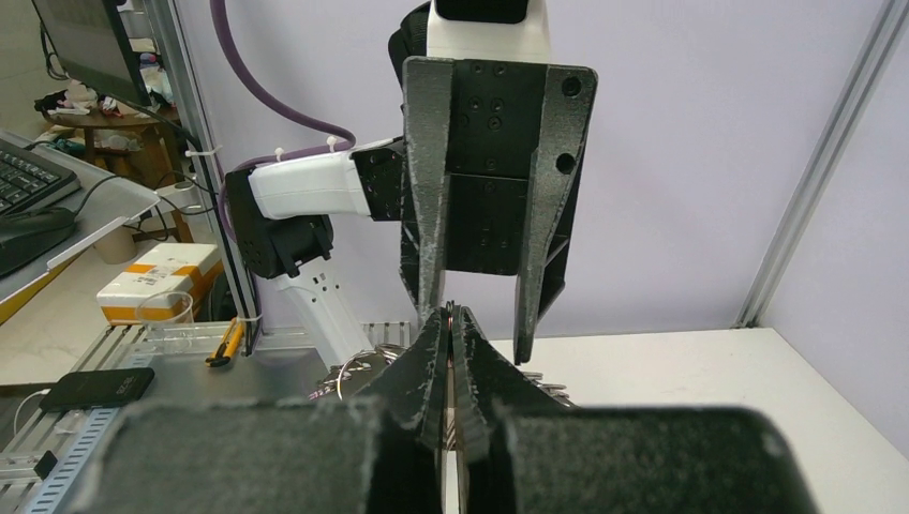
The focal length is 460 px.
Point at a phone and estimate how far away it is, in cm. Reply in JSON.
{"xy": [86, 390], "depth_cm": 74.1}
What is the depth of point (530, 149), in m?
0.210
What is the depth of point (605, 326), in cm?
94.4
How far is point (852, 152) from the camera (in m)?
0.740
